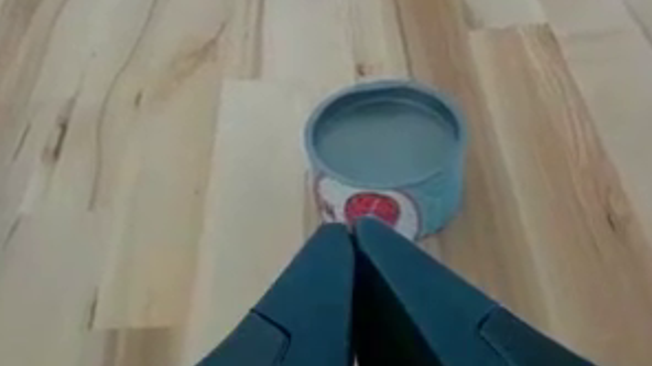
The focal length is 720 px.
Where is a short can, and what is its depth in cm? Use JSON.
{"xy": [384, 157], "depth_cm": 28.8}
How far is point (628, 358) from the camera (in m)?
0.24
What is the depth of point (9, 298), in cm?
28.9
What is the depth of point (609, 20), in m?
0.38
